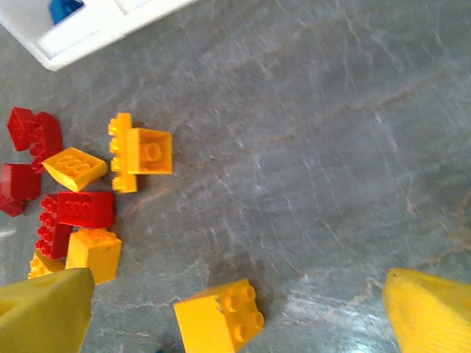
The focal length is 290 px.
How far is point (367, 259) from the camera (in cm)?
14.4
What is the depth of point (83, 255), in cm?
23.8
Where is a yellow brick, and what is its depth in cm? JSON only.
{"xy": [221, 316], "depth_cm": 15.8}
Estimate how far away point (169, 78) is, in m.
0.227
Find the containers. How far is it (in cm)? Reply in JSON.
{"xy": [96, 33], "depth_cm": 22.7}
